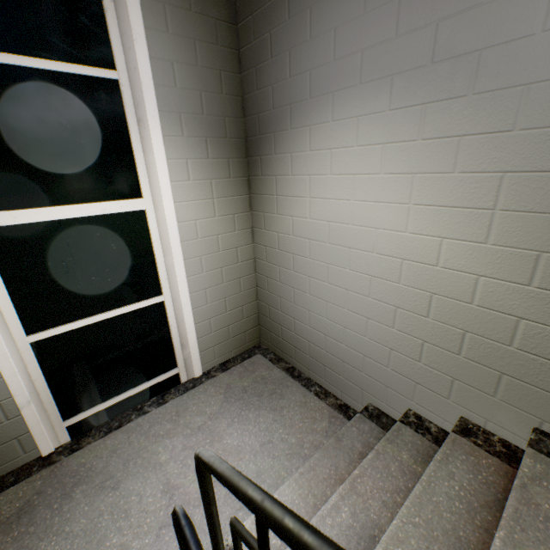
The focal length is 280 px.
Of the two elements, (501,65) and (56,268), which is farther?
(56,268)

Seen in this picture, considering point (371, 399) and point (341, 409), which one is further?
point (341, 409)

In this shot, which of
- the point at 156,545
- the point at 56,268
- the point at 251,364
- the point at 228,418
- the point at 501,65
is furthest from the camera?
the point at 251,364

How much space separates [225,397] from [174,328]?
0.84 metres

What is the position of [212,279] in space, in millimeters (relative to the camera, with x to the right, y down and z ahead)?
(-614, 47, 2711)

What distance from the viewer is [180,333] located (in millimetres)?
2758

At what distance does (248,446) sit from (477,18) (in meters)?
2.80

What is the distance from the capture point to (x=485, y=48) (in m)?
1.18

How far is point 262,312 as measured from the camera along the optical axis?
10.3 feet

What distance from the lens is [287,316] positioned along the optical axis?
280cm

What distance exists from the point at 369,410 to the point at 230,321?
62.2 inches

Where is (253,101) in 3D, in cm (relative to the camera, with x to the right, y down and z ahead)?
(-18, -148, 235)

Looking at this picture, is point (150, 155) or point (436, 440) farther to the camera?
point (150, 155)

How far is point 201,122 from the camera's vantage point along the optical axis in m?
2.27

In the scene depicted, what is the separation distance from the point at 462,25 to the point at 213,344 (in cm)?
291

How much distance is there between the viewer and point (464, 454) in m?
1.46

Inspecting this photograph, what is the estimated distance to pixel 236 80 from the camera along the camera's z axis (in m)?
2.37

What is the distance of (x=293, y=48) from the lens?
6.27 ft

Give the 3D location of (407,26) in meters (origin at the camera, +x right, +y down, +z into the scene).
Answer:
(0.66, -1.24, 1.37)

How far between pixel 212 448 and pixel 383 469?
4.08 ft

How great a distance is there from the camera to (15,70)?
5.47ft

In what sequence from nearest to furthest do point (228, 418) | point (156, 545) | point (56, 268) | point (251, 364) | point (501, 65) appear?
1. point (501, 65)
2. point (156, 545)
3. point (56, 268)
4. point (228, 418)
5. point (251, 364)

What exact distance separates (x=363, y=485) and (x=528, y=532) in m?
0.70
